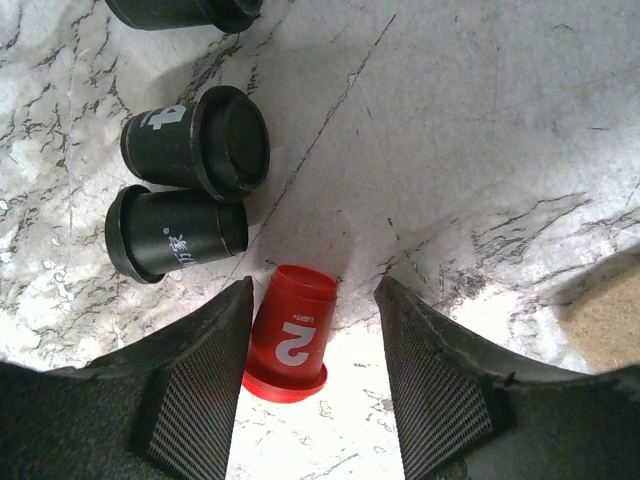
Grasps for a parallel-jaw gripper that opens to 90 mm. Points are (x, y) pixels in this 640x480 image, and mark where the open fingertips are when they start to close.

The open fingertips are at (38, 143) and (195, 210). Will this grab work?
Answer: No

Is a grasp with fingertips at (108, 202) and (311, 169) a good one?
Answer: Yes

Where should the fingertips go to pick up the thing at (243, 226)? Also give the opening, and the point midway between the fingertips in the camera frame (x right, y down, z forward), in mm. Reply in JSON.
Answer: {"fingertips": [[157, 74], [241, 276]], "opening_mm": 78, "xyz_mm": [-45, -23, 145]}

